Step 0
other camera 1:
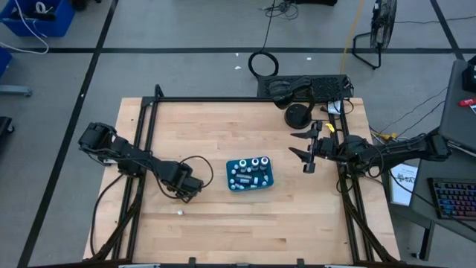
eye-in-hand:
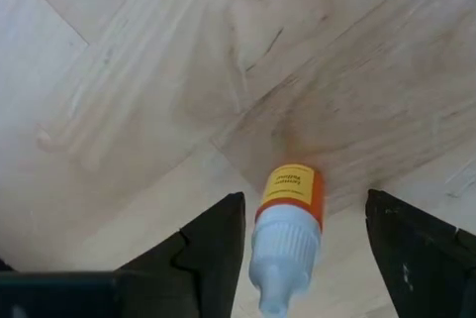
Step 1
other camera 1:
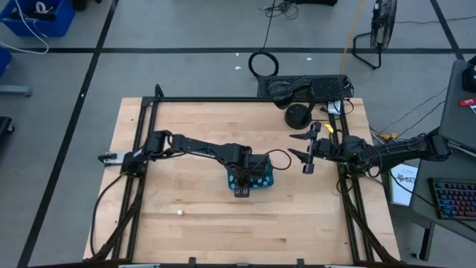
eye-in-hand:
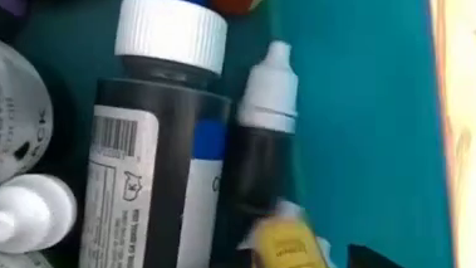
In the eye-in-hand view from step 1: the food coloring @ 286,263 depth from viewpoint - 10 centimetres
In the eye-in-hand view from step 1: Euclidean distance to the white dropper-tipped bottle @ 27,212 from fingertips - 7 centimetres
